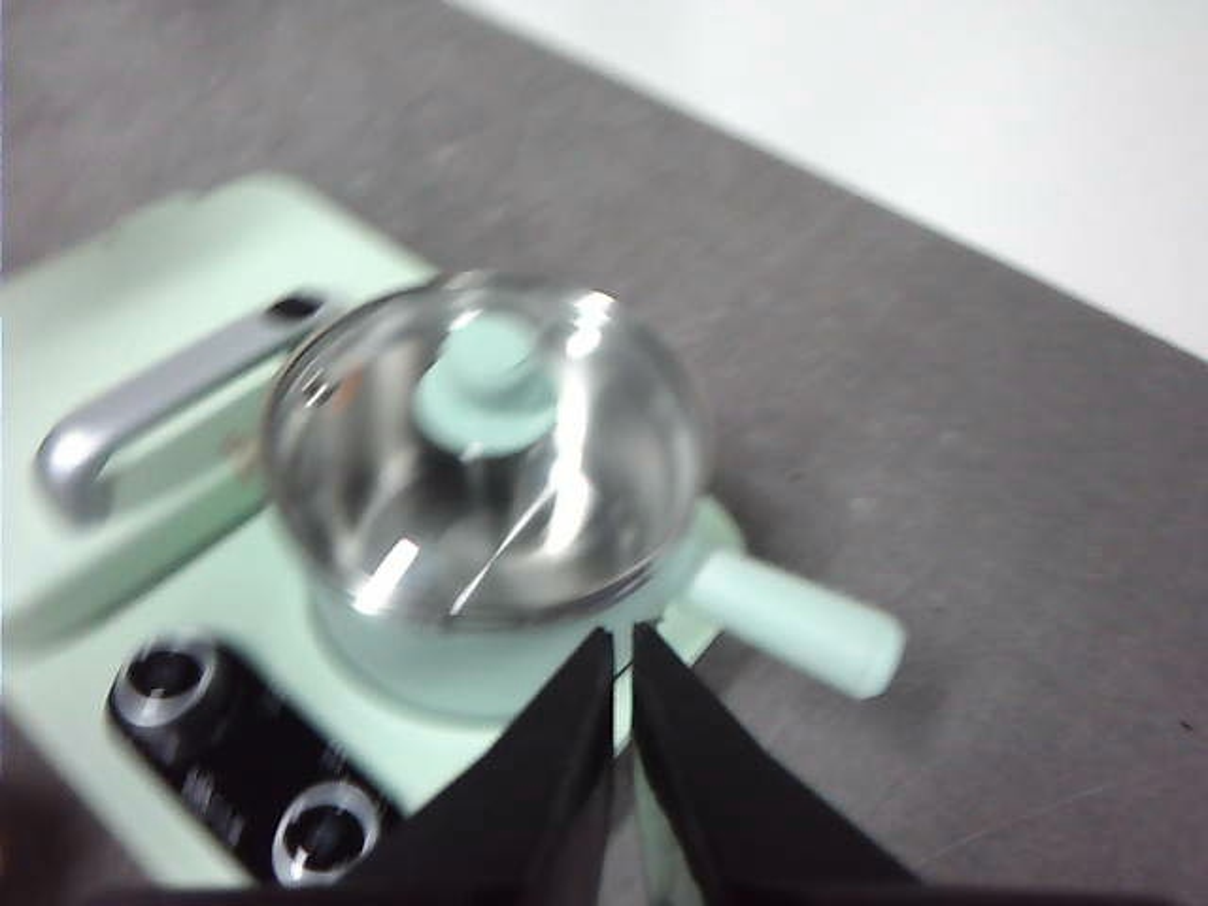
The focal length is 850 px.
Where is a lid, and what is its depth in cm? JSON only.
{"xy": [484, 442], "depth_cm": 27.9}
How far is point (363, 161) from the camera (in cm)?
63.6
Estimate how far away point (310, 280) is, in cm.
41.9
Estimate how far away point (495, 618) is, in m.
0.26
